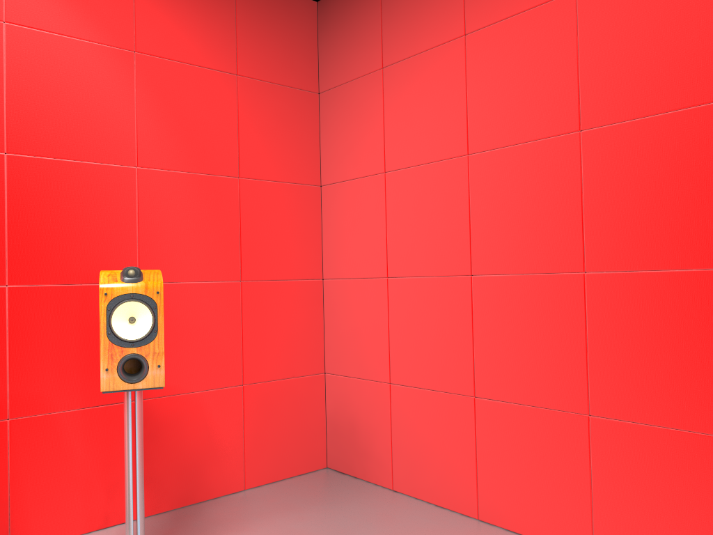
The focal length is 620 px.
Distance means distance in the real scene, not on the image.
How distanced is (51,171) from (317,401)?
1.68 m

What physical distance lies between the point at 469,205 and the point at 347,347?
1.03 metres

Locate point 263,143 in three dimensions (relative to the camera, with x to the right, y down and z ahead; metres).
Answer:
(-0.46, -0.62, 3.08)

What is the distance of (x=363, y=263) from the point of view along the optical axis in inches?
120

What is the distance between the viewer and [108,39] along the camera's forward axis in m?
2.60

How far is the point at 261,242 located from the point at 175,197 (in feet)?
1.60

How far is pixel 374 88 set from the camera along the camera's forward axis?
299 cm

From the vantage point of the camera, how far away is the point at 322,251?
130 inches

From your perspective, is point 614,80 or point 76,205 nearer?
point 614,80

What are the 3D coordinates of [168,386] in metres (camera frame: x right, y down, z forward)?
(-0.83, 0.53, 2.72)

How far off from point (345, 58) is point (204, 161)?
91cm

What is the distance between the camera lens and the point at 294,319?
3.17 metres

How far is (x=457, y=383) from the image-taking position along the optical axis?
2602 millimetres

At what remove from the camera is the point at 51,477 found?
7.87ft

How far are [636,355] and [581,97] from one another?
0.91 metres

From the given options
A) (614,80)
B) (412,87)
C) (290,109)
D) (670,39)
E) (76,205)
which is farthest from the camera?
(290,109)

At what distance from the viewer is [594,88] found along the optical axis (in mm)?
2138

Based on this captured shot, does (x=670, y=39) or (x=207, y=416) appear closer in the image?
(x=670, y=39)

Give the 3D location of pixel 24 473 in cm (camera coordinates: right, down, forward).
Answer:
(-126, 78, 234)

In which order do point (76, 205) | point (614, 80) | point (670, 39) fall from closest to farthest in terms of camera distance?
point (670, 39) → point (614, 80) → point (76, 205)

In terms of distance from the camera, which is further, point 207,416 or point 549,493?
point 207,416

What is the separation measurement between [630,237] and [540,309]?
425 millimetres

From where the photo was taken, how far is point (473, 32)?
2.53 meters
